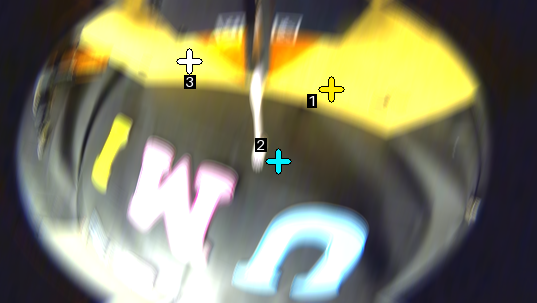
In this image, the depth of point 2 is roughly 0.391 metres.
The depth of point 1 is 0.355 metres.
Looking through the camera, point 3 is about 0.365 metres away.
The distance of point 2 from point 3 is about 0.431 metres.
